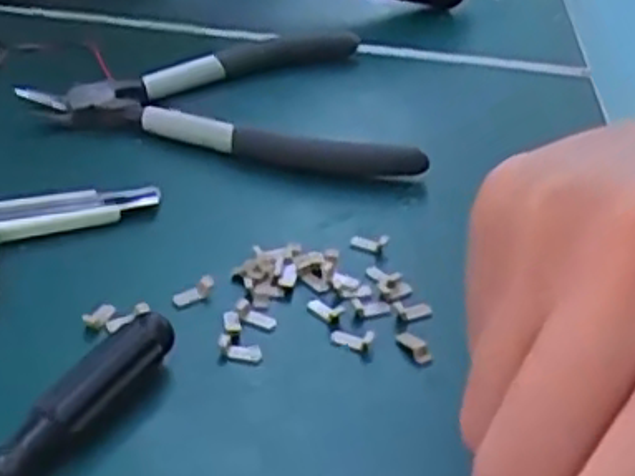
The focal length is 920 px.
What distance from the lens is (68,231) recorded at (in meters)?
0.285

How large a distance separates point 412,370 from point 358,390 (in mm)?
16

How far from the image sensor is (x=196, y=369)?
0.800 feet

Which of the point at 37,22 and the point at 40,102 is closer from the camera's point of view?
the point at 40,102

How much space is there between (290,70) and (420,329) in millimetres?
181

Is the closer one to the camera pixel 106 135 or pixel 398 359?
pixel 398 359

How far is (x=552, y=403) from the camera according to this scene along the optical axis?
0.497 feet

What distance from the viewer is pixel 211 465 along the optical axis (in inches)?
8.61

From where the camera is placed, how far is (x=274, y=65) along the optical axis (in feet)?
1.344

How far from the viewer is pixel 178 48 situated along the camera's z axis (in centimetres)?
45.6

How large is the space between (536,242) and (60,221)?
0.170 meters

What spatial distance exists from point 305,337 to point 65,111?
14.9cm

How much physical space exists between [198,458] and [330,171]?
5.52 inches

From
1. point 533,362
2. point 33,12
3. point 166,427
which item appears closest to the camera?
point 533,362

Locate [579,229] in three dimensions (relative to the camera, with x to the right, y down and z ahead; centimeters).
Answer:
(4.3, -0.1, 15.5)

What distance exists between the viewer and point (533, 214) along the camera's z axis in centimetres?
16.3

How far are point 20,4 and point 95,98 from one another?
0.125 meters

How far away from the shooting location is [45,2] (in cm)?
43.3

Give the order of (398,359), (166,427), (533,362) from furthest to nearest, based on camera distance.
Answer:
(398,359), (166,427), (533,362)

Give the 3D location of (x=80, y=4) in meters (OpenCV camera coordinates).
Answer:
(-0.110, -0.109, 0.426)

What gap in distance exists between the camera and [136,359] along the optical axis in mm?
227

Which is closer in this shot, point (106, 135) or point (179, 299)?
point (179, 299)

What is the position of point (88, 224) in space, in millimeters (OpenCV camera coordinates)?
(-72, -4, 289)
